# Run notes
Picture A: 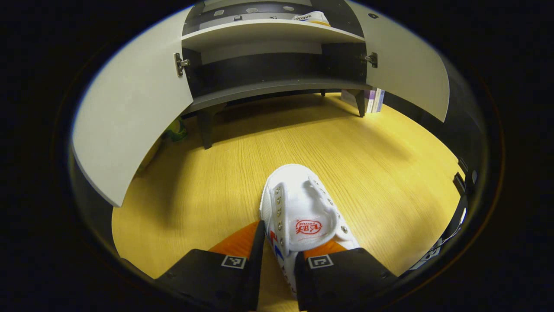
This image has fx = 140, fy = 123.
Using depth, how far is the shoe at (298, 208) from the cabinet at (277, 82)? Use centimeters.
It comes to 28.9 cm.

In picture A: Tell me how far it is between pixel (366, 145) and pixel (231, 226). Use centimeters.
It's about 32.4 cm.

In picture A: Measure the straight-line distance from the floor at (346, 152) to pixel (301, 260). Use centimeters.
That's roughly 24.6 cm.

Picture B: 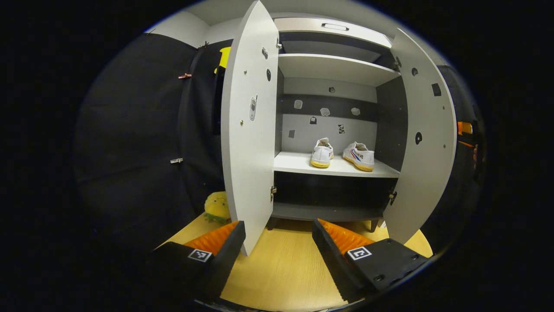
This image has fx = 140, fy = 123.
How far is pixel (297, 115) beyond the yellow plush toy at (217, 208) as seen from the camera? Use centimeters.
by 9.9 cm

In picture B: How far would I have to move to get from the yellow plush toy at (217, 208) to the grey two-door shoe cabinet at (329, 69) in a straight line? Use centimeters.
Just about 85.3 cm.

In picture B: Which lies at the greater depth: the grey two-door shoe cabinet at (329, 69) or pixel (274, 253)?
The farther one is the grey two-door shoe cabinet at (329, 69).

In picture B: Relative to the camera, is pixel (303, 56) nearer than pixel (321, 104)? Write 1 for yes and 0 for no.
1

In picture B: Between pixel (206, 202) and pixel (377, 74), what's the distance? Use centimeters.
My estimate is 101.6 cm.

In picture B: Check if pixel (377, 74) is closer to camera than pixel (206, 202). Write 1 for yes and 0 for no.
1

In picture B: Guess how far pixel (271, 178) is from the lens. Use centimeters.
It's roughly 42.5 cm from the lens.

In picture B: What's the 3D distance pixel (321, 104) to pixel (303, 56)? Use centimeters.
About 29.6 cm, straight-line.

